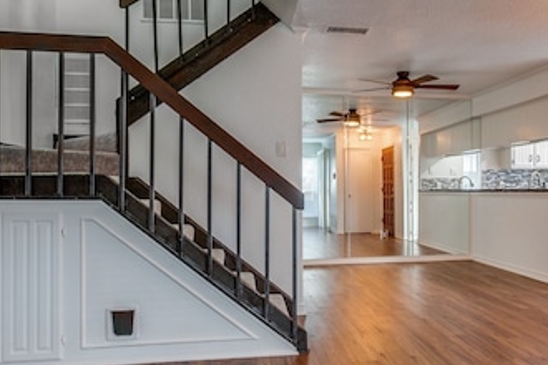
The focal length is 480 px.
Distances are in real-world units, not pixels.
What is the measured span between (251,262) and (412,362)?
64.6 inches

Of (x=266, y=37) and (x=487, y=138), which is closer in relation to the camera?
(x=266, y=37)

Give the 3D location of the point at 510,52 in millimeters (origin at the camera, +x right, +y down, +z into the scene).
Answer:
(2347, -1286, 4532)

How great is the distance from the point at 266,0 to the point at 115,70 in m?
1.45

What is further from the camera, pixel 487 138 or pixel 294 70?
pixel 487 138

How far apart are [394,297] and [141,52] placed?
10.5 ft

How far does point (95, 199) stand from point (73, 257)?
1.27 feet

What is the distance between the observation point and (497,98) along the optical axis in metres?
5.98

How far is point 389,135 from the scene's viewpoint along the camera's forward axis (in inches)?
352

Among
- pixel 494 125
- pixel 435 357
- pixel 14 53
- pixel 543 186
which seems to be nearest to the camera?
pixel 435 357

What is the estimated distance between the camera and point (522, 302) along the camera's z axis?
4.13 m

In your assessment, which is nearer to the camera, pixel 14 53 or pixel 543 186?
pixel 14 53

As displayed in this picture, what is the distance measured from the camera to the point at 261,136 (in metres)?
4.07

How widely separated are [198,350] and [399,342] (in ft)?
4.31

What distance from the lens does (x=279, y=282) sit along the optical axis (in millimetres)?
4080

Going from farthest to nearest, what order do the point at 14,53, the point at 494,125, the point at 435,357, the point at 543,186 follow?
the point at 494,125 → the point at 543,186 → the point at 14,53 → the point at 435,357

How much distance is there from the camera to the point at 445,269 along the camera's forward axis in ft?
19.4

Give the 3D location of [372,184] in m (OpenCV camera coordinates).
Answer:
(2.02, 0.05, 9.48)

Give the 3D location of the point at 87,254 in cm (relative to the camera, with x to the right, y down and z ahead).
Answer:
(-108, 43, 303)

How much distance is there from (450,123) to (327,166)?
4522 millimetres

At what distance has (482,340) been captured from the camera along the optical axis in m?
3.15

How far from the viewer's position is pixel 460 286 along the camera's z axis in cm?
489

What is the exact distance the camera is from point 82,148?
13.0 feet
